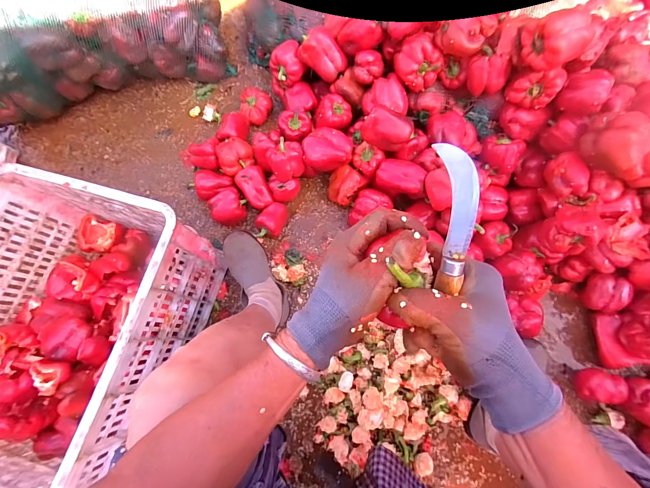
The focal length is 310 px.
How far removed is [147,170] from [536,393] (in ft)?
3.193

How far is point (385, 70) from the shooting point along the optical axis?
2.427ft

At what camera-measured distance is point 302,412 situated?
700 mm

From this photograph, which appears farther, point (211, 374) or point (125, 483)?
point (211, 374)

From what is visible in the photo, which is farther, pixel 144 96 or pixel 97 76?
pixel 144 96

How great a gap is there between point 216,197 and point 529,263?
72.6 cm

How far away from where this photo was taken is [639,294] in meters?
0.691

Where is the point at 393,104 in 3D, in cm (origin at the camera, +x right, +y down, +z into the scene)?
(15.4, -31.2, 70.2)

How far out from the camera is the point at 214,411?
240 mm

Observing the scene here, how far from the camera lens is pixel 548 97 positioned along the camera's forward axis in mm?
614

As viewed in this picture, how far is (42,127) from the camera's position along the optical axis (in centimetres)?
92.8

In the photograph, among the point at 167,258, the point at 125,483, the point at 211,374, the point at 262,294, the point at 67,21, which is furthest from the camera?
the point at 67,21

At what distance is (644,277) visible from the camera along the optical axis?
651 millimetres

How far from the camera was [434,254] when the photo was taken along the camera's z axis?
267 millimetres

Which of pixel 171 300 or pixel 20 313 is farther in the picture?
pixel 20 313

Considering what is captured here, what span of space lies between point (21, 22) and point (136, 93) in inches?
11.43

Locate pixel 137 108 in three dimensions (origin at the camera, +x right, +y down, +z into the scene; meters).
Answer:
(-0.558, -0.403, 0.938)

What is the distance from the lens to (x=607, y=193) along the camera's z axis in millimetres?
642

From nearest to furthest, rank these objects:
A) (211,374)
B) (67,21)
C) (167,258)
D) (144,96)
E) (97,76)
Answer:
(211,374), (167,258), (67,21), (97,76), (144,96)

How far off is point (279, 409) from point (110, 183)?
908mm

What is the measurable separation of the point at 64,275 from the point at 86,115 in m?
0.541

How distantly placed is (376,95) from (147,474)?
73.6cm

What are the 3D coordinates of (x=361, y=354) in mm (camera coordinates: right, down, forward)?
(81, 242, 691)
